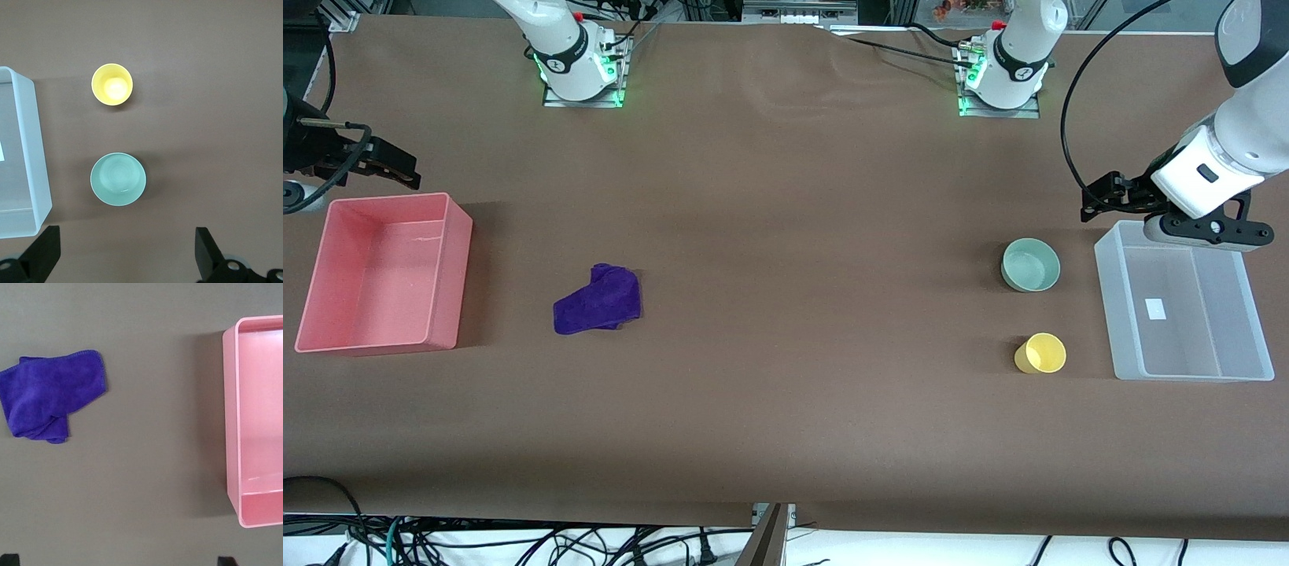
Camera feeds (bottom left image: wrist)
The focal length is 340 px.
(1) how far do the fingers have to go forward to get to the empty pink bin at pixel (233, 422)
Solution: 0.370 meters.
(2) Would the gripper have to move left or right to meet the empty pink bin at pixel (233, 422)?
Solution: Right.
